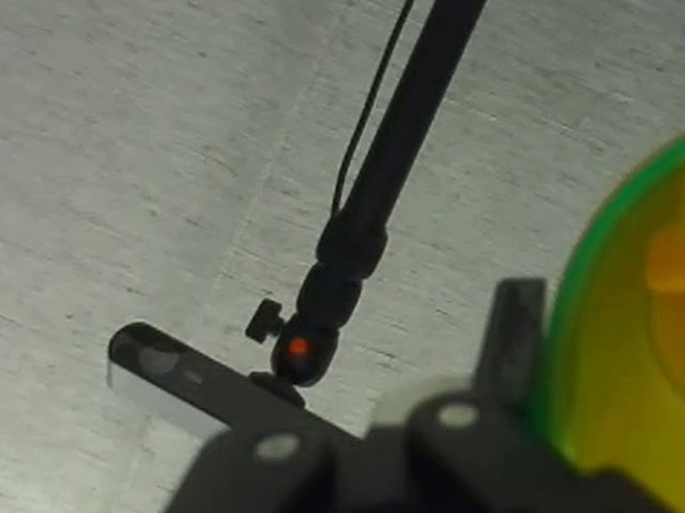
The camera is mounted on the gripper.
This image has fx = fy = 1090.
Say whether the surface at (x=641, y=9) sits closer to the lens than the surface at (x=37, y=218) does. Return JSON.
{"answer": true}
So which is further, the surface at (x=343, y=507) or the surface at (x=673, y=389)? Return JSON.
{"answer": "surface at (x=673, y=389)"}
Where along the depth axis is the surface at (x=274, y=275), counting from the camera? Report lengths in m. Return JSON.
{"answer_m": 1.103}
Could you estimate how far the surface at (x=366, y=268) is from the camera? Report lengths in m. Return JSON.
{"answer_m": 0.624}
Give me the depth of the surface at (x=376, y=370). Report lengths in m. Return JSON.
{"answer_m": 1.087}
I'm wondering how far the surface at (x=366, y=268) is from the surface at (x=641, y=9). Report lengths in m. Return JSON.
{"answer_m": 0.493}
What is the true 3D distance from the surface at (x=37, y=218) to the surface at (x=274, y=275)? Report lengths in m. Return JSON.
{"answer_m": 0.247}
